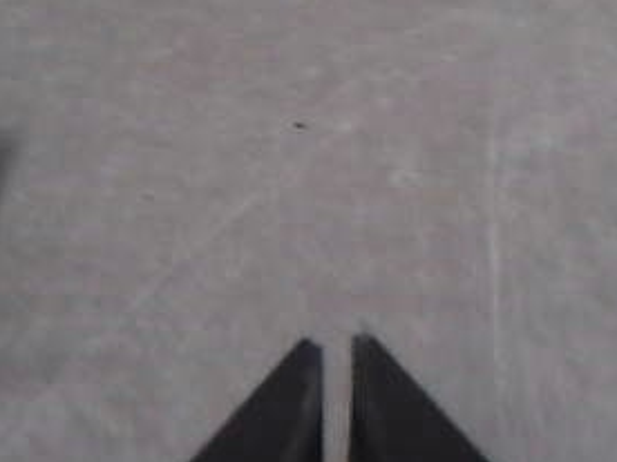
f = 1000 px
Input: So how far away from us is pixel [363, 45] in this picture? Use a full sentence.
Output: The camera is separated from pixel [363, 45] by 21.0 in.
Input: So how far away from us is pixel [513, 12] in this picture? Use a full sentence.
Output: The camera is separated from pixel [513, 12] by 23.5 in.
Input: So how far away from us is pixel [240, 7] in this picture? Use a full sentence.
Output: The camera is separated from pixel [240, 7] by 21.5 in.
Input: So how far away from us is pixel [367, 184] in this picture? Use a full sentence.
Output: The camera is separated from pixel [367, 184] by 17.3 in.
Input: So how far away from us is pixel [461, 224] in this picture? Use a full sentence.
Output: The camera is separated from pixel [461, 224] by 16.8 in.
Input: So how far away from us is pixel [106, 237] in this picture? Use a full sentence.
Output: The camera is separated from pixel [106, 237] by 15.3 in.
